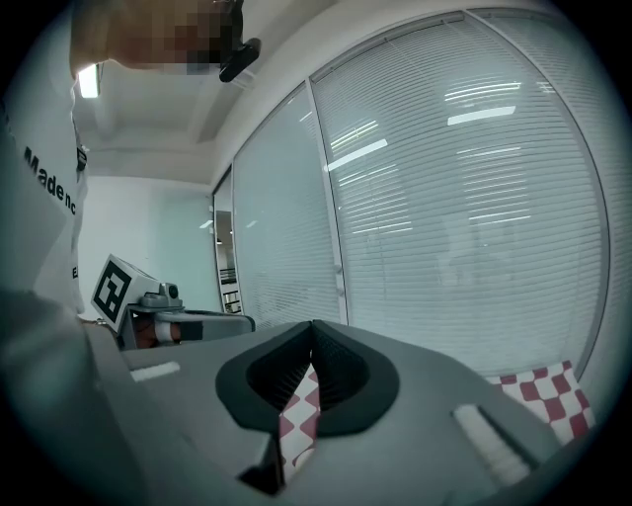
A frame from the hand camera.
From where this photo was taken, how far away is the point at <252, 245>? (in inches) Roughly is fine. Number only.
46
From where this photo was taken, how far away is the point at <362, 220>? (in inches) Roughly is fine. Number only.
22
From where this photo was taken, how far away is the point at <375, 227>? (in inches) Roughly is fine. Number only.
21
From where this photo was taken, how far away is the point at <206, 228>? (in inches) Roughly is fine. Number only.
81
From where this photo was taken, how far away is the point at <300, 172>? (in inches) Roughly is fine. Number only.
30
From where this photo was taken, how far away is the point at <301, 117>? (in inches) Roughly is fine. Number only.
29
